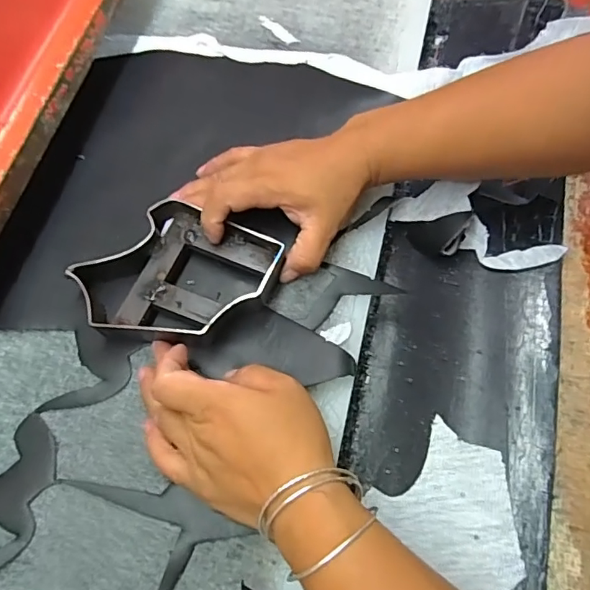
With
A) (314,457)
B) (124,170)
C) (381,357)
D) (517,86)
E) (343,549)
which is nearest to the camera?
(343,549)

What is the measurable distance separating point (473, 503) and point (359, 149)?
0.27 meters

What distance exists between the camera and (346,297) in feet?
1.25

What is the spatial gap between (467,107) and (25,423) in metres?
0.39

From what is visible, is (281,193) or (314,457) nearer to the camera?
(314,457)

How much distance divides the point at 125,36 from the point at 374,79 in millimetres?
259

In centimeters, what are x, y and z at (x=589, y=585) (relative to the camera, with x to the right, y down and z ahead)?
(18.7, 18.5, 31.2)

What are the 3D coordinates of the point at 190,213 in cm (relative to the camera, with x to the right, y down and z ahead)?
(-8.3, -6.5, 39.2)

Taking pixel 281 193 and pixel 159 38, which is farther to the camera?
pixel 159 38

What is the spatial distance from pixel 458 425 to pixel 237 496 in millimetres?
174

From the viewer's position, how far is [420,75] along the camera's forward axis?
44.7 cm

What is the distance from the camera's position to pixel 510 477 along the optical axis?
13.39 inches

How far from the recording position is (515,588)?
31.3cm

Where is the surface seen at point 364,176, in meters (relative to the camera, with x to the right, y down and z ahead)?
(0.053, -0.091, 0.375)

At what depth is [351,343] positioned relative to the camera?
0.36 meters

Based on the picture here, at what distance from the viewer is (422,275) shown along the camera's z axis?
0.42m

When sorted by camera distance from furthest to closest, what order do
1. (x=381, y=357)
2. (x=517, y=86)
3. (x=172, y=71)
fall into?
(x=172, y=71), (x=381, y=357), (x=517, y=86)

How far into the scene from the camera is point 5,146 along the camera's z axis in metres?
0.36

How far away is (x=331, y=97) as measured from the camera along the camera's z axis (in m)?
0.47

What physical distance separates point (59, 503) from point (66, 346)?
11.1cm

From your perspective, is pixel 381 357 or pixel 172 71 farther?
pixel 172 71

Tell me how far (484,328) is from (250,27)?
0.38 metres

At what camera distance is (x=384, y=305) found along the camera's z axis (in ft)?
1.36
